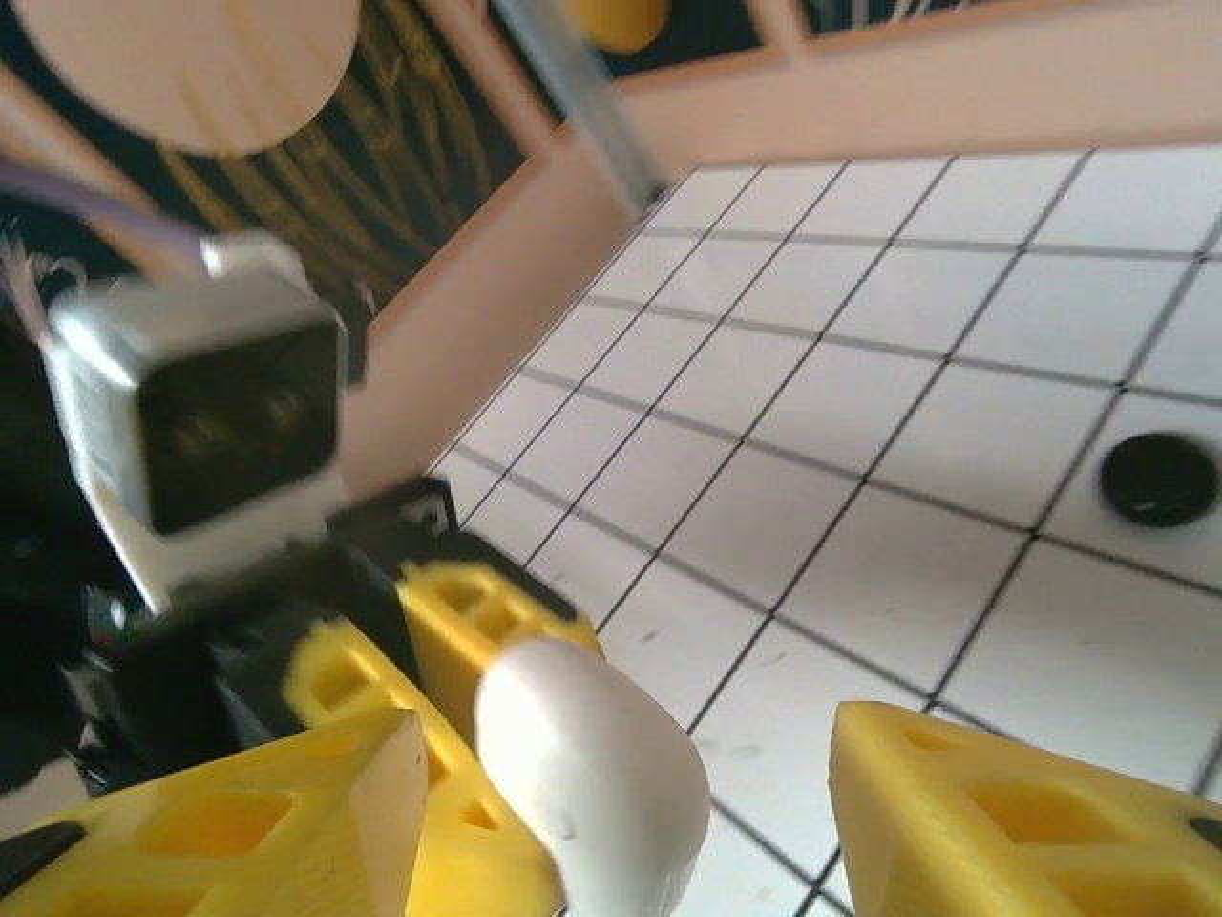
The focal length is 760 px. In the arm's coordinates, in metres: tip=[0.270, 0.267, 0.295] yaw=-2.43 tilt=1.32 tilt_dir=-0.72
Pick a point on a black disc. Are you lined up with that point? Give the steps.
Black disc: at (1156, 478)
Going straight down, the gripper lands: below the picture
Gap right in the picture ≈ 0.140 m
Gap up in the picture ≈ 0.203 m
Picture right, in the arm's axes = (cos(yaw), sin(yaw)) = (cos(-2.43), sin(-2.43)) = (-0.757, -0.653)
Picture up, in the arm's axes = (-sin(yaw), cos(yaw)) = (0.653, -0.757)
Move = gap right × picture right + gap up × picture up = 0.140 × (-0.757, -0.653) + 0.203 × (0.653, -0.757) = (0.027, -0.245) m
New position = tip + move = (0.270, 0.267) + (0.027, -0.245) = (0.297, 0.022) m
Distance to move = √(0.027² + (-0.245)²) = 0.246 m
Lined up (within 0.02 m)? 0.246 ≥ 0.02, so no
